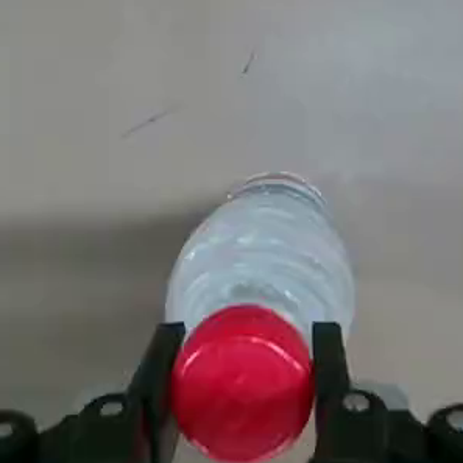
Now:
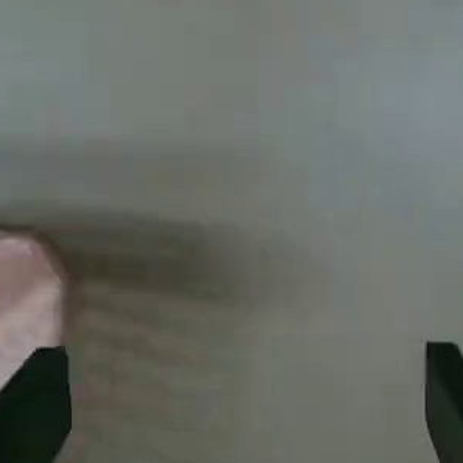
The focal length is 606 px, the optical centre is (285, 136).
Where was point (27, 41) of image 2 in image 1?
out of view
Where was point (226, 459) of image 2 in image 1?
out of view
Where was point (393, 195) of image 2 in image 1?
out of view
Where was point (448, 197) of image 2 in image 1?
out of view
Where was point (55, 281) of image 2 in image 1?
out of view
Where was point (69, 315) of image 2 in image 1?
out of view
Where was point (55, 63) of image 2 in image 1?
out of view
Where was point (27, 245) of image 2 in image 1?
out of view
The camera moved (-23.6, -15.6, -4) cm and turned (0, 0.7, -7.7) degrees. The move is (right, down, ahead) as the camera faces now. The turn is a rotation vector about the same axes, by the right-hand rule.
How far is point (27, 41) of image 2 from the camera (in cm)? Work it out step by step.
Match in image 1: out of view, so can't triangulate
Depth by eye ≈ 43.2 cm
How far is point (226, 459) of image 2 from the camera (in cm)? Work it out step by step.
Match in image 1: out of view, so can't triangulate
Depth by eye ≈ 43.3 cm
